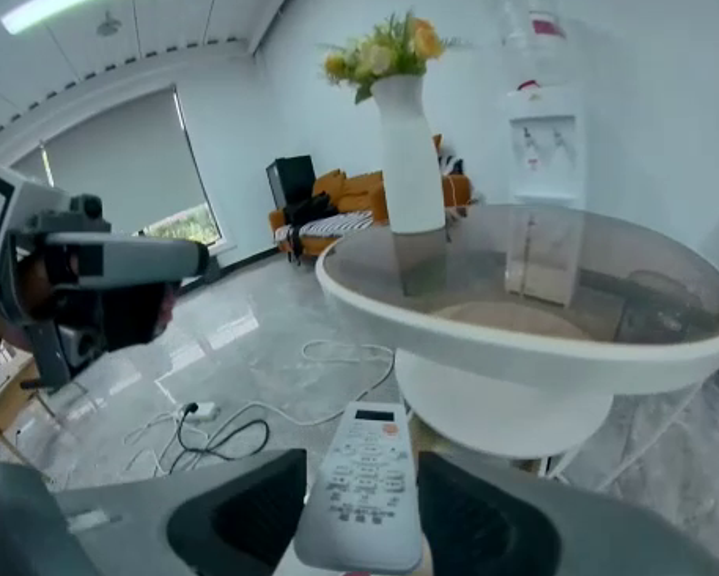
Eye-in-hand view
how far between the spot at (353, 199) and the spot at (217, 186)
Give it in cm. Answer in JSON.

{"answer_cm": 198.9}

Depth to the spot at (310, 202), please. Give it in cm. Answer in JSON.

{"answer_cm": 184.3}

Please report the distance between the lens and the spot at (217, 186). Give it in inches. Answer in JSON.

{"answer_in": 105.8}

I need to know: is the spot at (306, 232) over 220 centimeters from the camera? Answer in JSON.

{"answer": false}

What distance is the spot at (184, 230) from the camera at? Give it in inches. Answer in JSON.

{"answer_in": 104.0}

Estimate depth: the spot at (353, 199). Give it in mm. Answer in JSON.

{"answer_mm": 1845}

